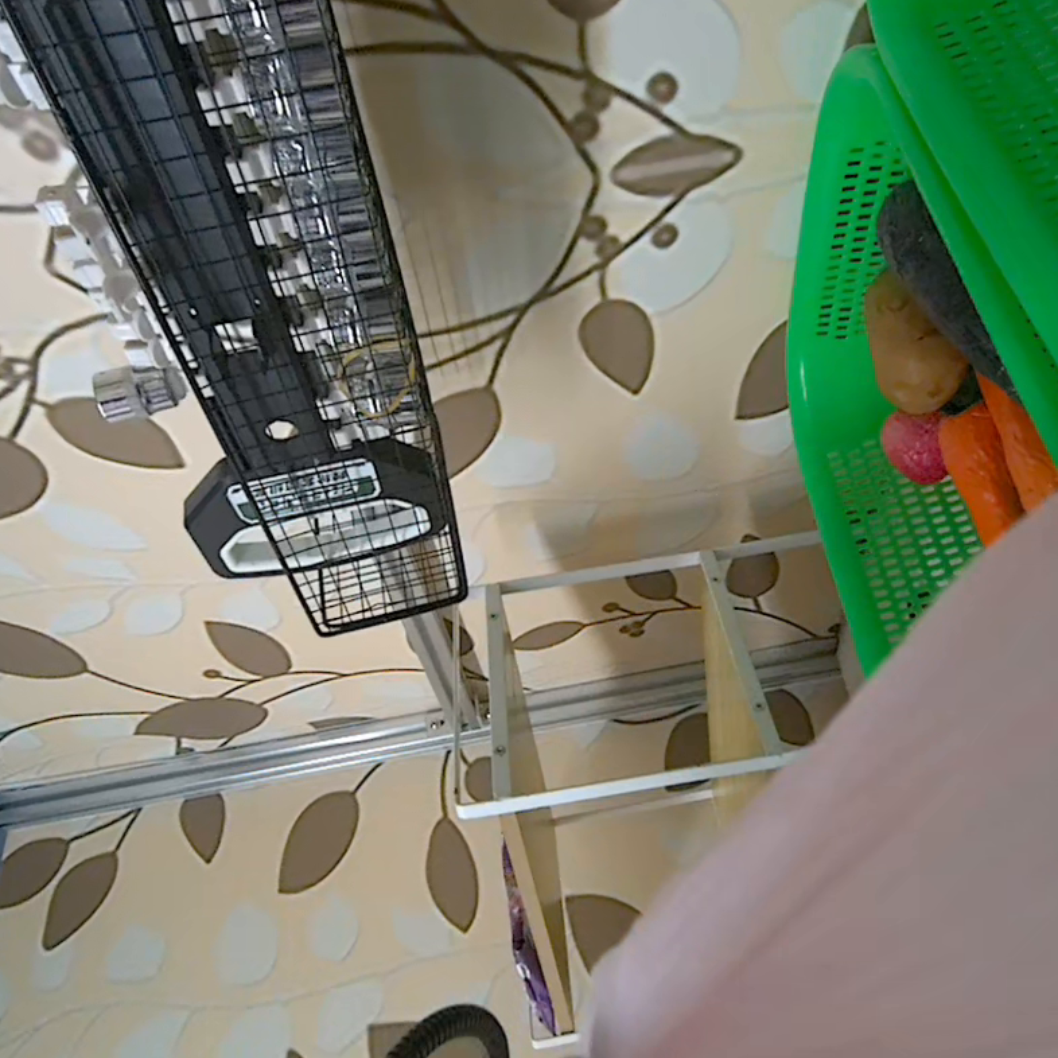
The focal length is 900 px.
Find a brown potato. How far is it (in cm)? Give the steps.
Pixel: (921, 366)
Edges: (864, 303), (946, 403)
Apparent size = √((946 - 864)² + (403 - 303)²) = 129 px
Real size ≈ 7.0 cm
Depth = focal length × real size / apparent size = 900 × 7.0 / 129 = 48.8 cm
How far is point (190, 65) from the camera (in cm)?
28.5
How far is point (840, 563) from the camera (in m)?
0.563
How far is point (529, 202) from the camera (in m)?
0.528
